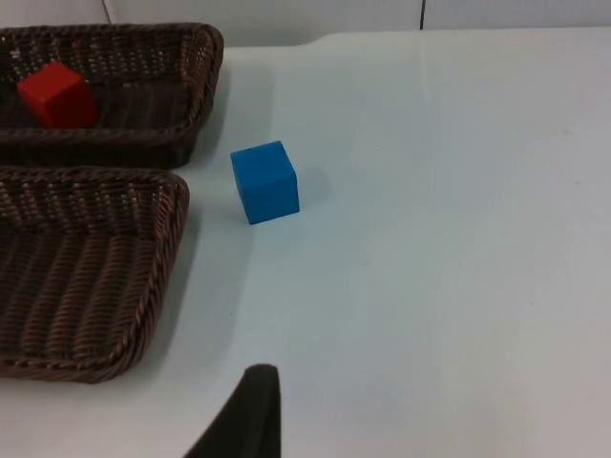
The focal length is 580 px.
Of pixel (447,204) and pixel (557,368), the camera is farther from pixel (447,204).
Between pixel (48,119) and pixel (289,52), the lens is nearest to pixel (48,119).
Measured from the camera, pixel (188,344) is 45.6 cm away.
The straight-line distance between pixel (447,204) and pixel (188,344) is 26.2 cm.
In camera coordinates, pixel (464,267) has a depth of 48.7 cm.
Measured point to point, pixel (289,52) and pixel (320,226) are 28.8 cm apart.
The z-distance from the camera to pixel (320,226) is 52.6 cm.
